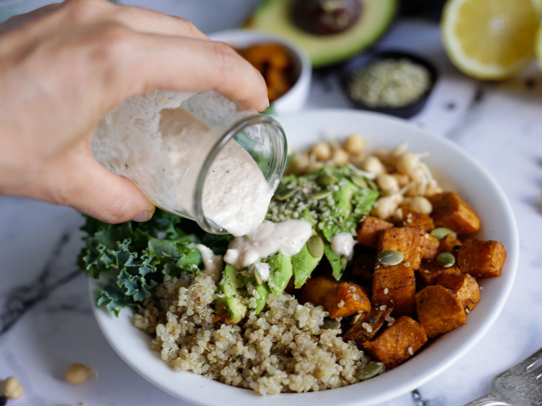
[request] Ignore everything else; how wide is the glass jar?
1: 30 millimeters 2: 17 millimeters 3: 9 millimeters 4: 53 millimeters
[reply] 4: 53 millimeters
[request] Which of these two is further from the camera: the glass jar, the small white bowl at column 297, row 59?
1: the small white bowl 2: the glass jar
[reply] 1: the small white bowl
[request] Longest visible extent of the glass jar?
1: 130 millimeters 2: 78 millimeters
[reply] 2: 78 millimeters
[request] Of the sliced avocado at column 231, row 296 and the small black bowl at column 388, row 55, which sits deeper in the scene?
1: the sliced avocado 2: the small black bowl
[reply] 2: the small black bowl
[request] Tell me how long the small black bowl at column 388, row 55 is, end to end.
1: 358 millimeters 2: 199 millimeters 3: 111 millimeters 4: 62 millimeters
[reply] 4: 62 millimeters
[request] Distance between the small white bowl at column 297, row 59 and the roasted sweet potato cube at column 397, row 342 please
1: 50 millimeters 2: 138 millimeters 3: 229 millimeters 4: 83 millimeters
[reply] 3: 229 millimeters
